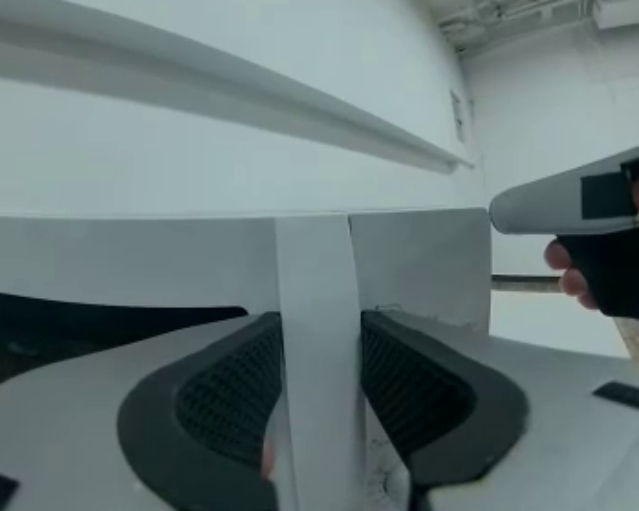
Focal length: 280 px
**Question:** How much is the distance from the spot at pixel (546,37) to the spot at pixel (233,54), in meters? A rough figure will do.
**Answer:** 3.73 meters

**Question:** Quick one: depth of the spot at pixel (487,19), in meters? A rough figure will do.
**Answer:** 1.86 meters

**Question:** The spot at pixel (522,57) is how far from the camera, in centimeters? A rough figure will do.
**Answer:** 226 centimeters

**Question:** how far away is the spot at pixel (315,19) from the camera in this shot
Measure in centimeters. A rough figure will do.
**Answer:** 85 centimeters

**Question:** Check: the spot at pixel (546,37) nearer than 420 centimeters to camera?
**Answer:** yes

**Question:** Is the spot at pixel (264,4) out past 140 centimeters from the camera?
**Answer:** no

